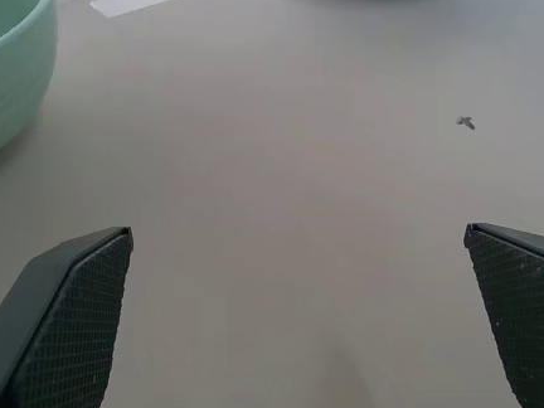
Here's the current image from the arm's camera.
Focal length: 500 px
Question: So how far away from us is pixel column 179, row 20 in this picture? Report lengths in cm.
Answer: 29.8 centimeters

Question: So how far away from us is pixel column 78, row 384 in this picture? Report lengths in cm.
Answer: 7.2 centimeters

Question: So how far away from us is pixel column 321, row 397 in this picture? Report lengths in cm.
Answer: 13.6 centimeters

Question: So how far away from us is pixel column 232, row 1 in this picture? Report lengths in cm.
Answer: 31.6 centimeters

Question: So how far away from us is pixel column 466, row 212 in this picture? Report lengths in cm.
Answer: 18.3 centimeters

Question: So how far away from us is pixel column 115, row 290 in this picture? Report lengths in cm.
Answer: 9.2 centimeters

